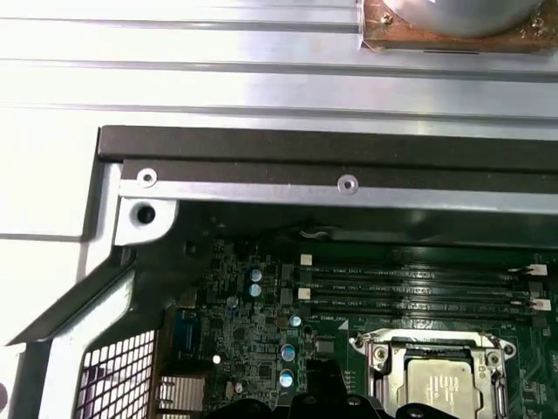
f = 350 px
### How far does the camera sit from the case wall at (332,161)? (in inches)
3.3 in

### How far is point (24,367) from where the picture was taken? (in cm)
9.3 cm

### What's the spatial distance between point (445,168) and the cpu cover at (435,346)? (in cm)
16.7 cm

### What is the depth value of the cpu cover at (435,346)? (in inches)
8.3 in

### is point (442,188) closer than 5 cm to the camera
no

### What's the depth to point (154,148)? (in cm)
8.6 cm

